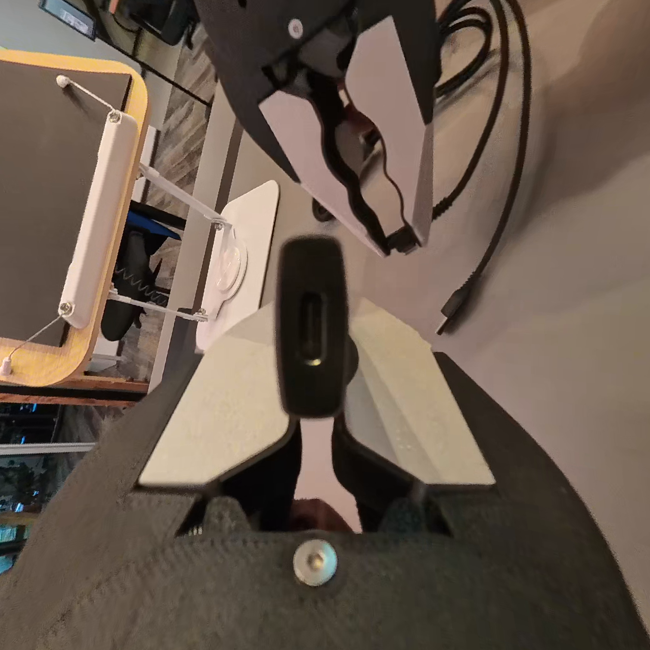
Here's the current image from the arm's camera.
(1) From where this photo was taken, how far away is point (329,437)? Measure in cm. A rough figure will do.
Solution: roughly 29 centimeters
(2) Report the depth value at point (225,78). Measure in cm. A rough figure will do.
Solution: roughly 16 centimeters
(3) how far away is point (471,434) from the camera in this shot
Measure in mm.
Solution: roughly 73 millimeters
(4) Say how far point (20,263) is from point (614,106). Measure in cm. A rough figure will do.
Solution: roughly 47 centimeters
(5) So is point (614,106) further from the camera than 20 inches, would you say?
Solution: no
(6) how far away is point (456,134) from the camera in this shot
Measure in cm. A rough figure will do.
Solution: roughly 25 centimeters
